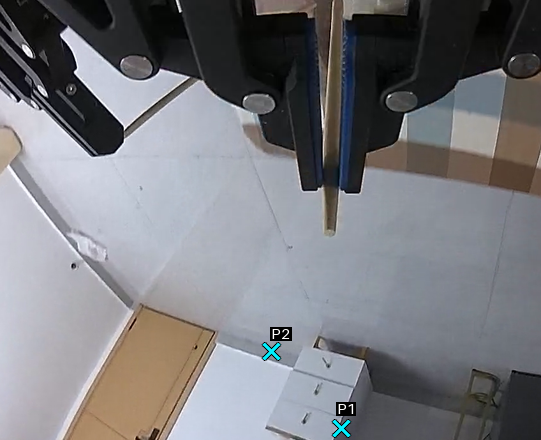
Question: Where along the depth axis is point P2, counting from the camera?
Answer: The depth is 2.51m.

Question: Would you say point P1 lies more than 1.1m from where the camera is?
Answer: yes

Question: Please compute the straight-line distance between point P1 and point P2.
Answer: They're about 0.95m apart.

